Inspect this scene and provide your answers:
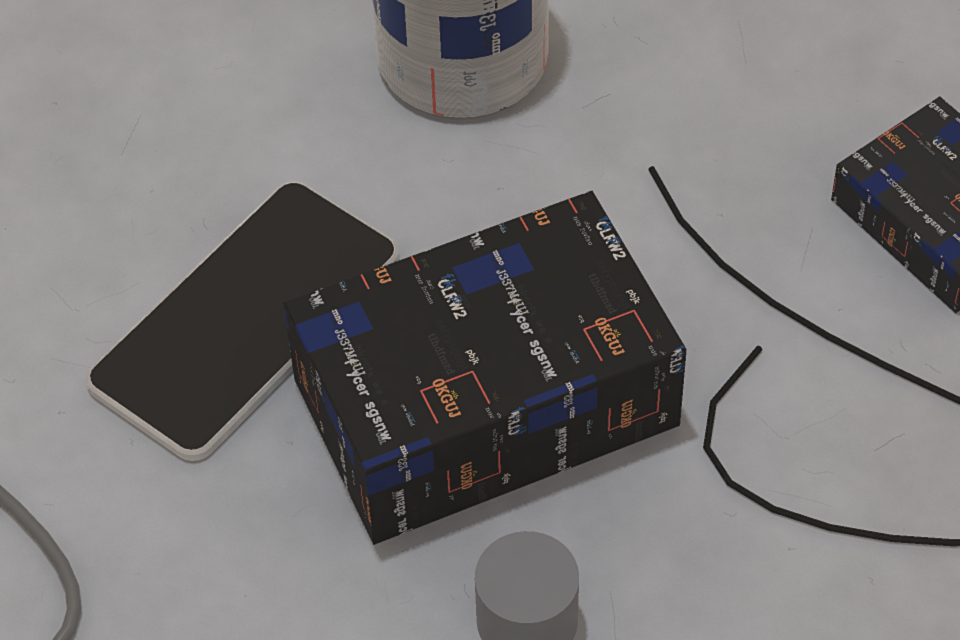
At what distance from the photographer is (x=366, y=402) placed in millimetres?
1088

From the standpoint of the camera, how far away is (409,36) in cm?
121.6

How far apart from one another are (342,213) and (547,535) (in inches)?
8.84

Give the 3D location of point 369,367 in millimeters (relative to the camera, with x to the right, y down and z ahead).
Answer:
(-49, 21, 1099)

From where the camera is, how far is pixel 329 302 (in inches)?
44.07

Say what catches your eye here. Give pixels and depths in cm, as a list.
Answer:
- box [485,365]: 109.8 cm
- cylinder [527,589]: 106.3 cm

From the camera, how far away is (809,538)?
3.673 ft

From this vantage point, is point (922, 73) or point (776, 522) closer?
point (776, 522)

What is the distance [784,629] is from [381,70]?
0.366 m

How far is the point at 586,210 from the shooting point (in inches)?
45.13

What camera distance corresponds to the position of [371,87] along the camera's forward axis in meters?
1.276

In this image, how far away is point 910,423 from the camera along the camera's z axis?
1.153m

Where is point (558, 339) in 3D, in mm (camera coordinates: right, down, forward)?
(35, 9, 1105)

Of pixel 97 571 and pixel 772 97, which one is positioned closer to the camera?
pixel 97 571

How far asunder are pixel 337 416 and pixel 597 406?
0.382ft

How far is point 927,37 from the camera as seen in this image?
1.288 meters

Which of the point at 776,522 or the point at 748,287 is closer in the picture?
the point at 776,522

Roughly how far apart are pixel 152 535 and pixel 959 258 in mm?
397
